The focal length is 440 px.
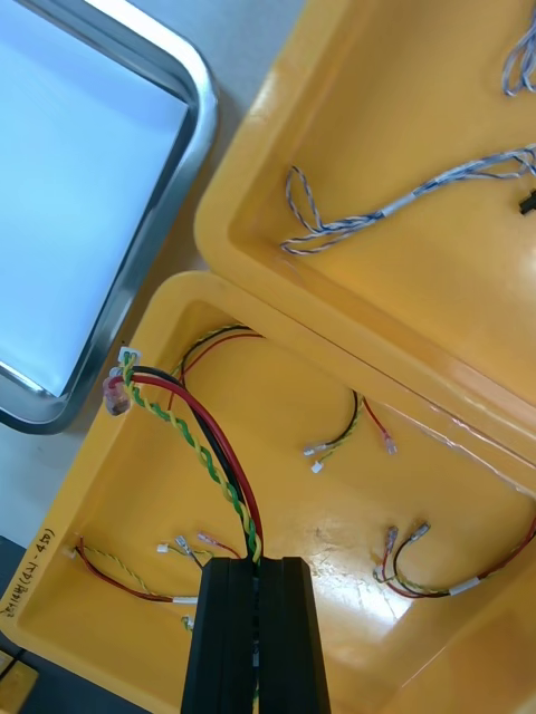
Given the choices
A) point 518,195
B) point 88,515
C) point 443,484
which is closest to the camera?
point 518,195

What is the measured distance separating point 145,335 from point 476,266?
0.197m

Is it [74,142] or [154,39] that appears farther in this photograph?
[74,142]

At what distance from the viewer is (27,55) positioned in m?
0.250

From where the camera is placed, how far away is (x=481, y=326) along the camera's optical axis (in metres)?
0.274

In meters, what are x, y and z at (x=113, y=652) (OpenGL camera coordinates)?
(-0.110, -0.224, -0.330)

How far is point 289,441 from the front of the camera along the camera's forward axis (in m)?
0.312

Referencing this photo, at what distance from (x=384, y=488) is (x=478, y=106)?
0.805ft

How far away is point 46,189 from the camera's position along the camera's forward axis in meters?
0.273

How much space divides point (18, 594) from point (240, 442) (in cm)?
18.3

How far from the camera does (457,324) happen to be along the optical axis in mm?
275

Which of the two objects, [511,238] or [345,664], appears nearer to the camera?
[511,238]

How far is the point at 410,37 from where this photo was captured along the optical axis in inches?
9.05

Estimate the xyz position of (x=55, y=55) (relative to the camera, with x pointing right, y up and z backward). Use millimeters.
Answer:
(-116, 173, -249)

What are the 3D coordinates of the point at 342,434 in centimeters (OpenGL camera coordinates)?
(5.8, -5.4, -30.6)

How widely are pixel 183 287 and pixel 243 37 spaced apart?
0.481 ft

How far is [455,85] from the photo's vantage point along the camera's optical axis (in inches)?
9.22

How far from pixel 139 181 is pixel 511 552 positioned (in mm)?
367

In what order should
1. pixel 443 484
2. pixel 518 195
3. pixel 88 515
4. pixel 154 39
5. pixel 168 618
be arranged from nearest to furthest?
pixel 154 39, pixel 518 195, pixel 443 484, pixel 88 515, pixel 168 618

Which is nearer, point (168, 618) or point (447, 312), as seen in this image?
point (447, 312)

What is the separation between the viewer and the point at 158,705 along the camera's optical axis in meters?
0.321

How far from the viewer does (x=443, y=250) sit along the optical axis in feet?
0.858

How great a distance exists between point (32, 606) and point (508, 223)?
0.406 metres
